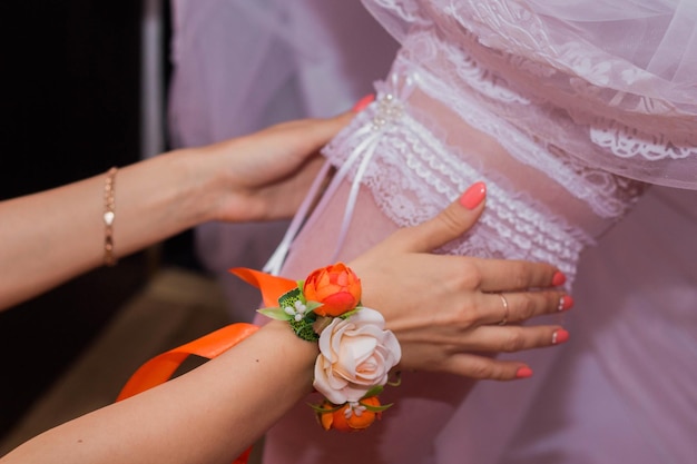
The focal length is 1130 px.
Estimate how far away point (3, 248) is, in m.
0.90
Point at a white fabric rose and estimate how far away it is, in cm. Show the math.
Location: (355, 356)
Edge pixels: (326, 397), (382, 317)
Apparent span = sqrt((382 - 326)^2 + (397 - 317)^2) = 98 px
Physical span ≈ 6.5 cm
Distance from the camera = focal length * physical span / apparent span = 1130 * 6.5 / 98 = 74.9 cm
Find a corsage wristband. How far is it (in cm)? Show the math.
Location: (337, 341)
Edge pixels: (302, 280), (378, 416)
Apparent span = sqrt((378 - 302)^2 + (416 - 280)^2) = 156 px
Physical span ≈ 10.4 cm
Distance from the camera = focal length * physical span / apparent span = 1130 * 10.4 / 156 = 75.3 cm
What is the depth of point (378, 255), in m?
0.81
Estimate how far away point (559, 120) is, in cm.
78.5
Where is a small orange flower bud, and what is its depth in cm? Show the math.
Location: (350, 415)
Edge pixels: (320, 421), (381, 413)
Apparent span = sqrt((381 - 320)^2 + (421 - 413)^2) = 62 px
Physical span ≈ 4.3 cm
Distance from the camera = focal length * physical span / apparent span = 1130 * 4.3 / 62 = 78.4 cm
